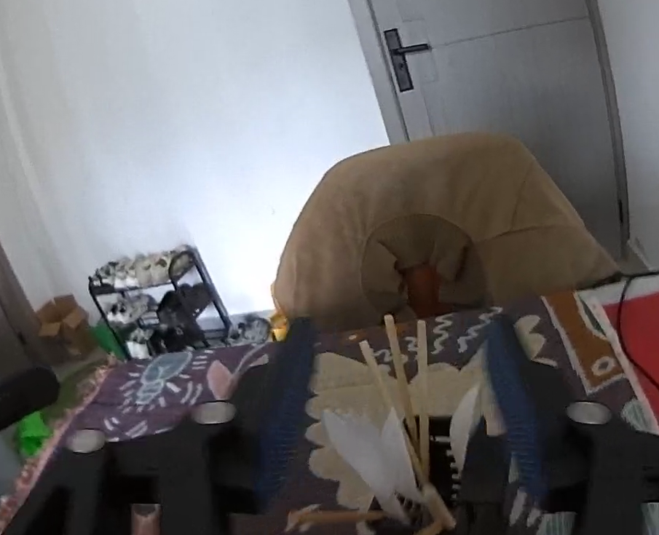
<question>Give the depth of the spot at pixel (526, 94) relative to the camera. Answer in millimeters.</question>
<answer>Around 1438 mm</answer>
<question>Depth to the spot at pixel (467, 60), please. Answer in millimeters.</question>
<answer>Around 1429 mm</answer>
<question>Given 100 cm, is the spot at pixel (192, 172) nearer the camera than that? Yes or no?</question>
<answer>No</answer>
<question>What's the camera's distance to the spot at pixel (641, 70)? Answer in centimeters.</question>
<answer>Around 102.5 cm</answer>
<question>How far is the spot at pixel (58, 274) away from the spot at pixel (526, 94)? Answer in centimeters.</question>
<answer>Around 273.2 cm</answer>
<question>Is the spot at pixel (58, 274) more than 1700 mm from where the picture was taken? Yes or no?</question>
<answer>Yes</answer>
